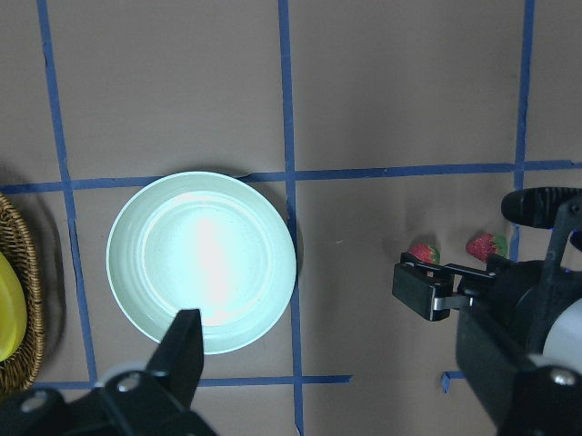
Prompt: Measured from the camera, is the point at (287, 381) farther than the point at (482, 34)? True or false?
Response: True

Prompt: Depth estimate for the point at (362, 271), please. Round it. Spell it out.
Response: Forty-six centimetres

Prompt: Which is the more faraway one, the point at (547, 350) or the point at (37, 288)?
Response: The point at (37, 288)

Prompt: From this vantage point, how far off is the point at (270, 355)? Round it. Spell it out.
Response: Forty-eight centimetres

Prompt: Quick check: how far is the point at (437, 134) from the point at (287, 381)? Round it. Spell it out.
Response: Thirty-two centimetres

